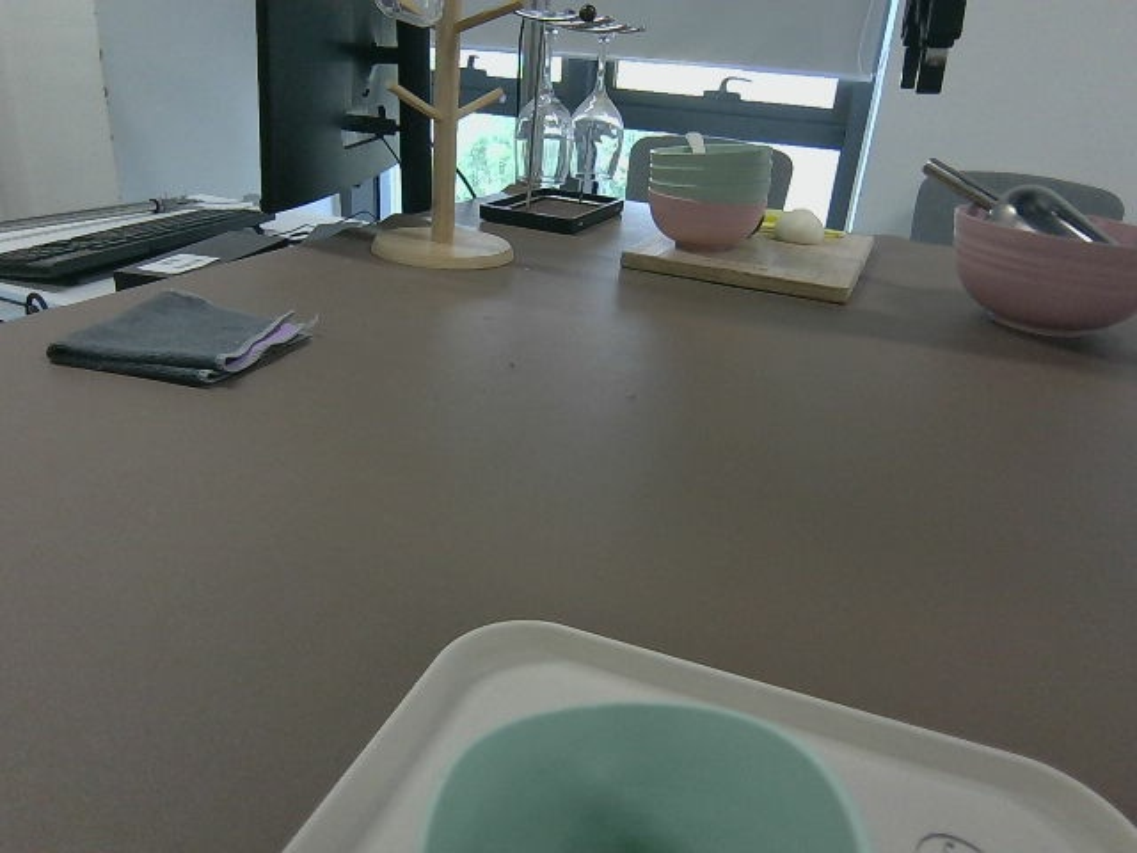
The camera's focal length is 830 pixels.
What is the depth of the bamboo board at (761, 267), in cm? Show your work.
Real span ≈ 25.5 cm
Edges: (624, 265), (862, 269)
Apparent span = √((862 - 624)² + (269 - 265)²) = 238 px
Distance = focal length · real span / apparent span = 830 · 25.5 / 238 = 88.9 cm
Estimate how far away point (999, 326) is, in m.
0.773
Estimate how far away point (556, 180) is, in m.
1.203
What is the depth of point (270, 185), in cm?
82.4
